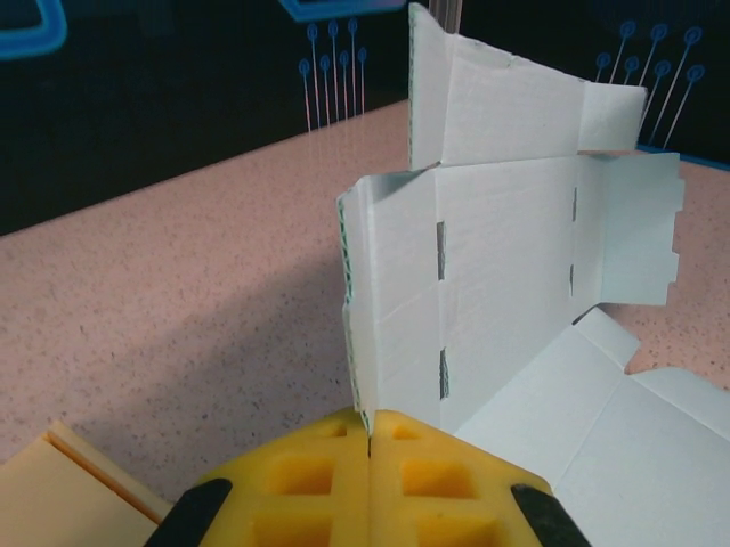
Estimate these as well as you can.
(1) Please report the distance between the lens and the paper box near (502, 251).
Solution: Around 7.0 inches.
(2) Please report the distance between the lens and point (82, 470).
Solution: Around 7.1 inches.
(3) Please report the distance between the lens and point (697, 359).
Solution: Around 11.1 inches.
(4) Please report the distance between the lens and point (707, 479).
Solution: Around 8.2 inches.
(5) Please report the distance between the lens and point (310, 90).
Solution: Around 23.4 inches.
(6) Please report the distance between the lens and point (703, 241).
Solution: Around 15.5 inches.
